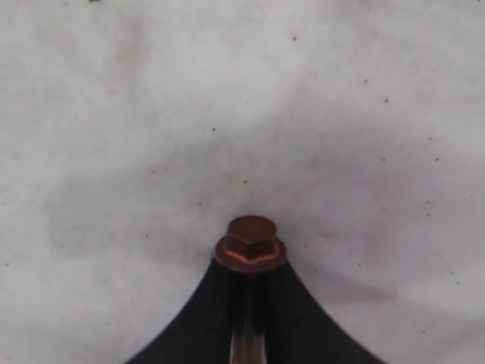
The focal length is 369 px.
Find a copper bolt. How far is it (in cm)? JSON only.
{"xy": [250, 244], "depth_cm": 10.8}
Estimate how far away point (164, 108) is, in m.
0.103
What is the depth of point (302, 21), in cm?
9.7
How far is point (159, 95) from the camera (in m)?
0.101
